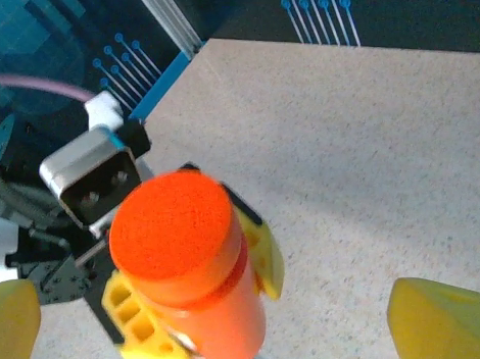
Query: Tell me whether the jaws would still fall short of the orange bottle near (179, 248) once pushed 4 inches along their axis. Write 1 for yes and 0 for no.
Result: 0
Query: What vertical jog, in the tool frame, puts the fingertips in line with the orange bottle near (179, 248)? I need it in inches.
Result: You'd move 0.9 inches down.
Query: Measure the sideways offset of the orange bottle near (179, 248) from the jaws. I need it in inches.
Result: Should be 0.5 inches to the left.
